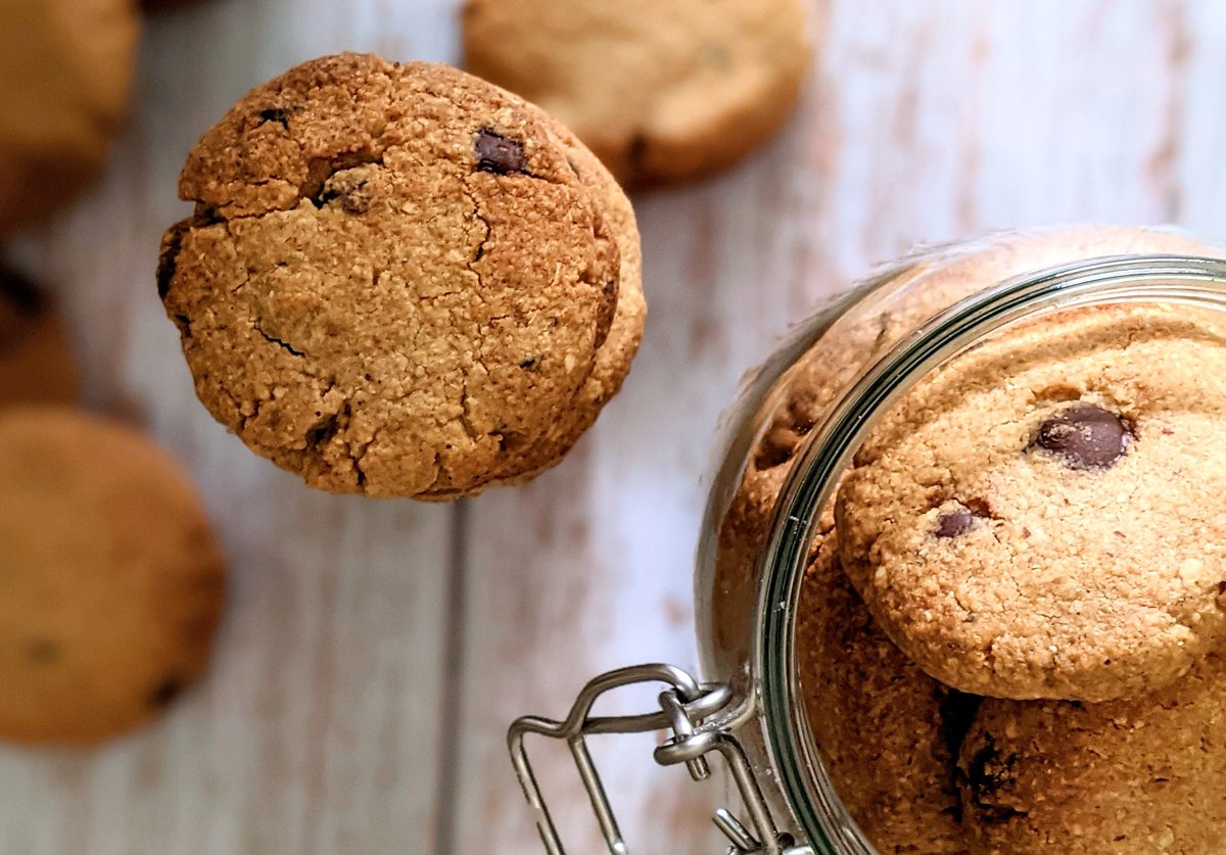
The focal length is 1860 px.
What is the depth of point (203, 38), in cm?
28.3
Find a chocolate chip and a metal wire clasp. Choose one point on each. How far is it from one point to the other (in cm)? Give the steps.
Chocolate chip: pixel (1085, 436), depth ≈ 19.9 cm
Metal wire clasp: pixel (686, 746), depth ≈ 19.9 cm
Offset across the image ≈ 5.4 cm
Depth offset = 19.9 - 19.9 = 0.0 cm
Straight-line distance = √(offset across the image² + depth offset²) = √(5.4² + 0.0²) = 5.4 cm
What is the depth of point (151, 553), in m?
0.273
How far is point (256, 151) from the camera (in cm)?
20.2
